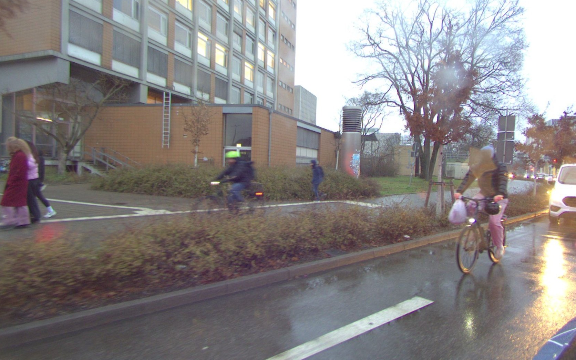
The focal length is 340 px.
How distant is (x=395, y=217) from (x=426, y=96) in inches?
158

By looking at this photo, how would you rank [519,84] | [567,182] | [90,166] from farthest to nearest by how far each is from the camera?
1. [519,84]
2. [90,166]
3. [567,182]

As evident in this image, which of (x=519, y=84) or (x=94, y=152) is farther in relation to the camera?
(x=519, y=84)

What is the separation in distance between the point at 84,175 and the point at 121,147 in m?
5.63

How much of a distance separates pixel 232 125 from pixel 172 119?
13.3ft

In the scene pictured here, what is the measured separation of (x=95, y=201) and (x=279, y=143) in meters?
14.3

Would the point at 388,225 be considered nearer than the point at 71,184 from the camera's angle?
Yes

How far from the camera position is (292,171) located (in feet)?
49.5

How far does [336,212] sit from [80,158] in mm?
24130

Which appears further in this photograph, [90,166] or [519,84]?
[519,84]

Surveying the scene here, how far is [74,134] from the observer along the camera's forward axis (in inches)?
837

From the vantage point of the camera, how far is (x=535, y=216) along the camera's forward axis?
1323 centimetres

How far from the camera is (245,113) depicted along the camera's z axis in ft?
72.4

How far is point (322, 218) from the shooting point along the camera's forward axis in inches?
285

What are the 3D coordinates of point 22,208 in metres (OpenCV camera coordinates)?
(-5.30, 0.56, 6.78)

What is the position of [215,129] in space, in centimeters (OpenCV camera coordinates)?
(-476, -319, 2233)

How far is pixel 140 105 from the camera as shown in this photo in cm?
2378

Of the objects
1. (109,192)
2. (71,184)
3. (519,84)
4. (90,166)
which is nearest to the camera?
(109,192)

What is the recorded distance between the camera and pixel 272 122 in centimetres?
2326

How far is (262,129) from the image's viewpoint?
870 inches

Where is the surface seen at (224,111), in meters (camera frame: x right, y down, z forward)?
(-4.14, -4.29, 22.08)

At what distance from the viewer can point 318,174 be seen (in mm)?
13665

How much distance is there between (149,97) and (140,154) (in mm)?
10386
